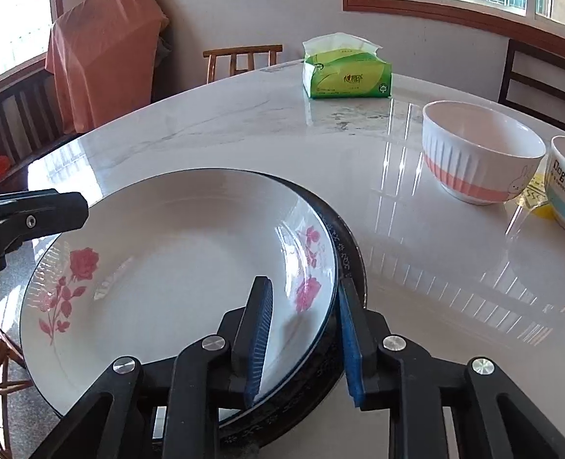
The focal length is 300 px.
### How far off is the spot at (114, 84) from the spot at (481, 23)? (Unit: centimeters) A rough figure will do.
That's roughly 207 centimeters.

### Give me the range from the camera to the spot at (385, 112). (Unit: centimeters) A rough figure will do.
That's 38 centimeters.

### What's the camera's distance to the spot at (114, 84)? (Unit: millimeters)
About 1614 millimeters from the camera.

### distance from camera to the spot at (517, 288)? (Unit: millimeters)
It's about 149 millimeters away.

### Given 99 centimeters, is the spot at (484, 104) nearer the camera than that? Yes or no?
yes

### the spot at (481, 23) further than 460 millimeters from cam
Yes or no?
yes

